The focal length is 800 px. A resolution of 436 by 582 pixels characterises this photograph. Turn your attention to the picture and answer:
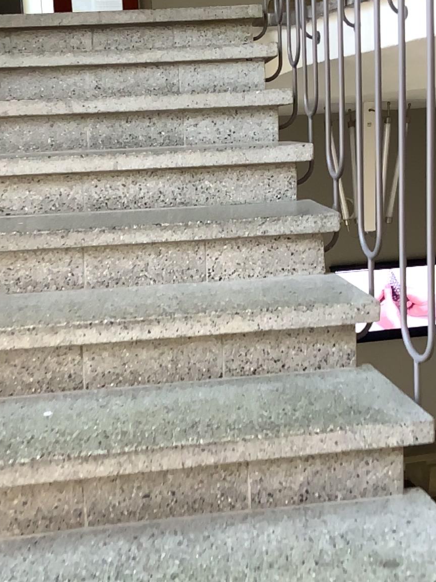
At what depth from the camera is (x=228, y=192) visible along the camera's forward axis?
7.27ft

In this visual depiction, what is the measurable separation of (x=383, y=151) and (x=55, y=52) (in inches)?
61.9

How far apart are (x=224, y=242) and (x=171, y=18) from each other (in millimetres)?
1288

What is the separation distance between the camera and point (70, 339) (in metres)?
1.70

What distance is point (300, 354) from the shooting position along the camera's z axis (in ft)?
5.86

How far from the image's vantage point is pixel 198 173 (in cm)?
226

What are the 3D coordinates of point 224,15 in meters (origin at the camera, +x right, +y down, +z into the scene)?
(0.03, -1.02, 2.93)

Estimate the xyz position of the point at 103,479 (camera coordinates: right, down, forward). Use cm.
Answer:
(-21, 34, 146)

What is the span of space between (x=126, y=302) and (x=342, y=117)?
0.79 meters

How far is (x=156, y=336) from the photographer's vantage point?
5.62 feet

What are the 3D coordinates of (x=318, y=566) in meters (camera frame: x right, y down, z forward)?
(0.17, 0.45, 1.34)

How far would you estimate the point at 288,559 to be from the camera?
1.37 meters

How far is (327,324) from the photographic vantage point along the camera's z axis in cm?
177

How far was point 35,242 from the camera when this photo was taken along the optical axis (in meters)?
2.04

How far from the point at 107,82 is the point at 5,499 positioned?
65.2 inches

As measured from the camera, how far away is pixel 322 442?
1.50 m

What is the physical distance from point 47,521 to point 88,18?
2140 millimetres

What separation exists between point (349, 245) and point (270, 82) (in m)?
0.93
